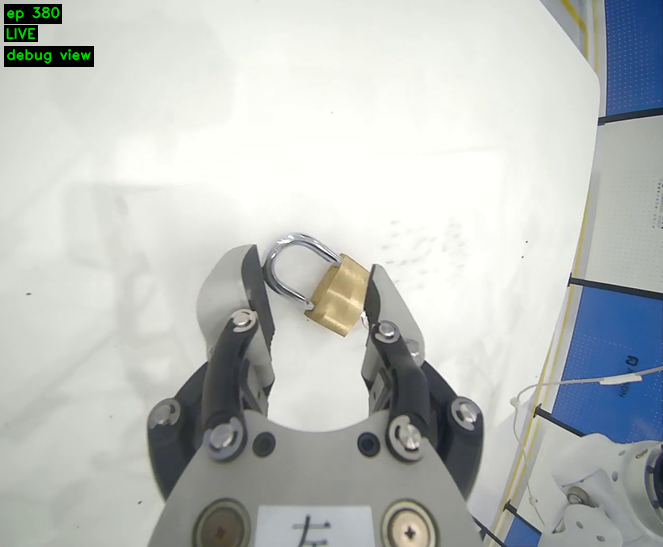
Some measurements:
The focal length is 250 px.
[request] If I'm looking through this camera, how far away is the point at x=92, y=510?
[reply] 12.5 centimeters
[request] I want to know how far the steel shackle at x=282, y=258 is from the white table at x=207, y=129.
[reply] 7.4 centimeters
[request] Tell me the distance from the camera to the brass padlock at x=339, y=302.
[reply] 14.9 centimeters
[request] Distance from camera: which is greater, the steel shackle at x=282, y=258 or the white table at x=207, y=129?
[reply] the steel shackle
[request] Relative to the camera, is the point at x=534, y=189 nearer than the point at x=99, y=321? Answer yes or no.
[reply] no
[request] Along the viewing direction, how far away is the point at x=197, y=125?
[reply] 11.2 centimeters
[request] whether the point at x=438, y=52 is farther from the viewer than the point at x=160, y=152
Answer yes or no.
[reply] yes
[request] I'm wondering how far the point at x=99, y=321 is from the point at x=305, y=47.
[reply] 17.3 centimeters
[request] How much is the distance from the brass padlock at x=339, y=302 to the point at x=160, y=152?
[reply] 11.8 centimeters
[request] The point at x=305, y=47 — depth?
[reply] 12.7 centimeters
